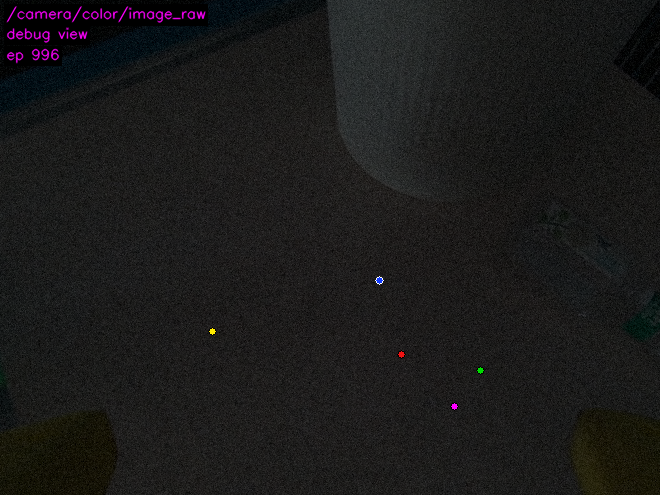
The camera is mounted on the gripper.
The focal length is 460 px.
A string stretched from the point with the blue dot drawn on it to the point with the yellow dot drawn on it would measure 15 centimetres.
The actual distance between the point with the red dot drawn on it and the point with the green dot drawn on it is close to 7 centimetres.
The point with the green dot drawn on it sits 37 centimetres from the camera.
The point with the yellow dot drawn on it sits 39 centimetres from the camera.
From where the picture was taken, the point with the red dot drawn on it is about 38 centimetres away.
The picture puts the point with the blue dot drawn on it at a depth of 41 centimetres.
